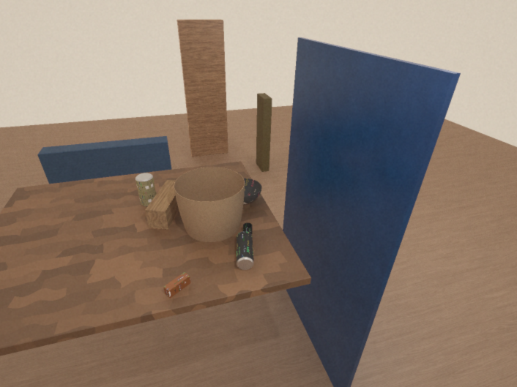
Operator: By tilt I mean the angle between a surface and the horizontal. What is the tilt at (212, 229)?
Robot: 82 degrees
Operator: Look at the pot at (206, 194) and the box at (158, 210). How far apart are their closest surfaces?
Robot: 4.0 centimetres
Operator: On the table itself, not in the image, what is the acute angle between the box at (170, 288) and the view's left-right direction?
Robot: 50 degrees
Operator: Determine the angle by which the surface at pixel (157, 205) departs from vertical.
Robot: 90 degrees
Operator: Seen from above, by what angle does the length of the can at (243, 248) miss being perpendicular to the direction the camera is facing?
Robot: 87 degrees
